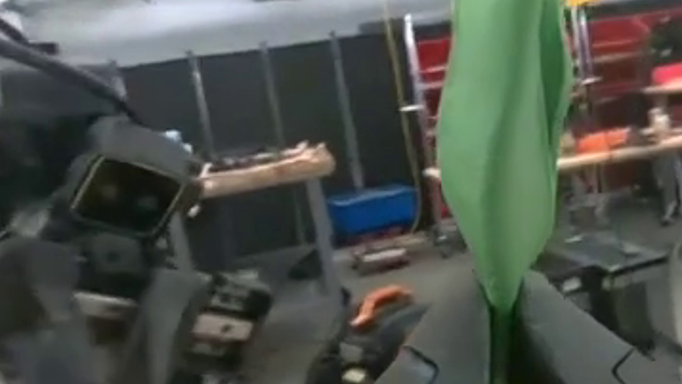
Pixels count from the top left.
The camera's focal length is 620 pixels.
pixel column 291, row 270 z distance from camera = 3.3 m
pixel column 260, row 2 → pixel column 291, row 270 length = 2.3 m
pixel column 365, row 203 distance from lens = 4.3 m
